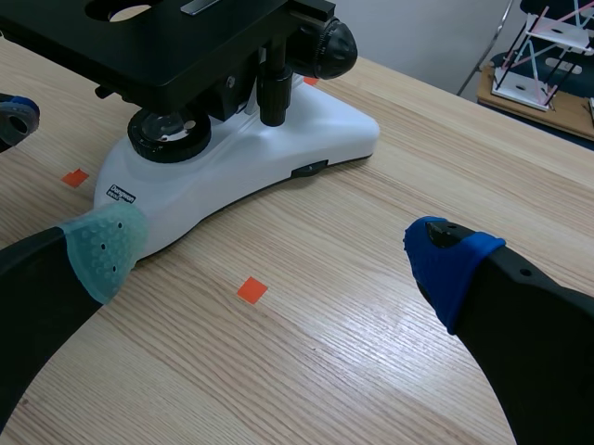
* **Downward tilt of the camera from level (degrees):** 55 degrees
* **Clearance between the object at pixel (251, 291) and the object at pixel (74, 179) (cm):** 19.6 cm
